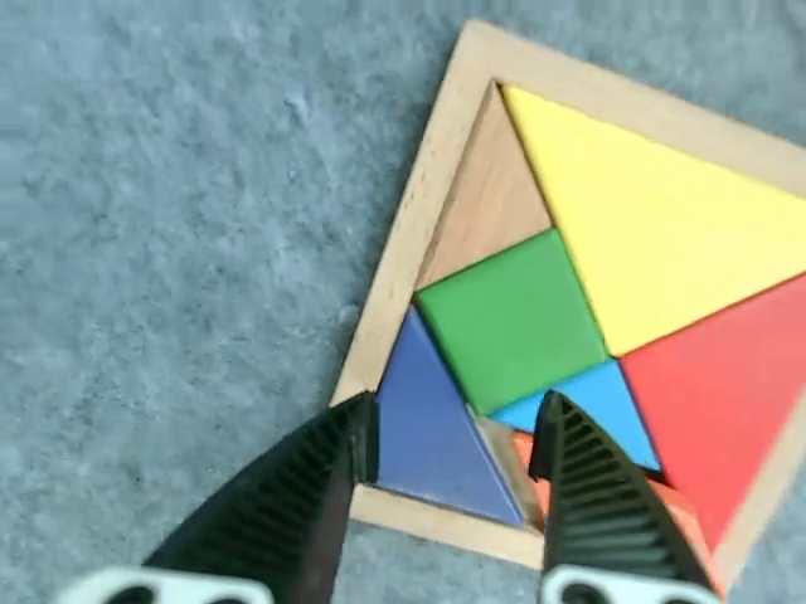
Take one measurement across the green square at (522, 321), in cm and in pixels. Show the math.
Real size ≈ 3.5 cm
Edge pixels: (446, 357), (584, 292)
Size in the image = √((584 − 446)² + (357 − 292)²) = 153 px
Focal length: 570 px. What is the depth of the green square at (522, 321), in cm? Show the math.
Distance from the camera = focal length × real size ÷ size in the image = 570 × 3.5 ÷ 153 = 13.0 cm
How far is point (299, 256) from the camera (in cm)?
13.6
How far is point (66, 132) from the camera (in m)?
0.128
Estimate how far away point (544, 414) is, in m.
0.115
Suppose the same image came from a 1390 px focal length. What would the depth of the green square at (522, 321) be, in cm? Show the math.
Distance from the camera = focal length × real size ÷ size in the image = 1390 × 3.5 ÷ 153 = 31.8 cm
